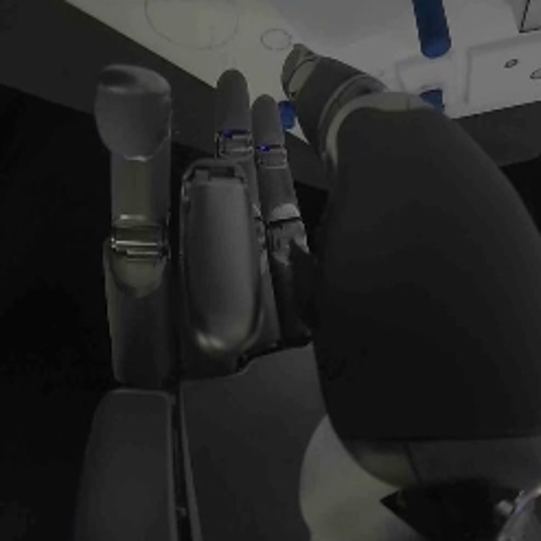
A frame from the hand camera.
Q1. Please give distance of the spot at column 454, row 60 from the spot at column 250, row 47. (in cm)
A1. 17.4 cm

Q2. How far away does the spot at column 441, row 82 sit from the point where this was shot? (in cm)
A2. 21.9 cm

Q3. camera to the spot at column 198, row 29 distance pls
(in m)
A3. 0.172 m

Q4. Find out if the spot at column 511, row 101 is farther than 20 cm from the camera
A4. yep

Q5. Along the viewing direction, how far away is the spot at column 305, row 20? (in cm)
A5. 15.1 cm

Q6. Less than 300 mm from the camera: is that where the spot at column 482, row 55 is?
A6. yep

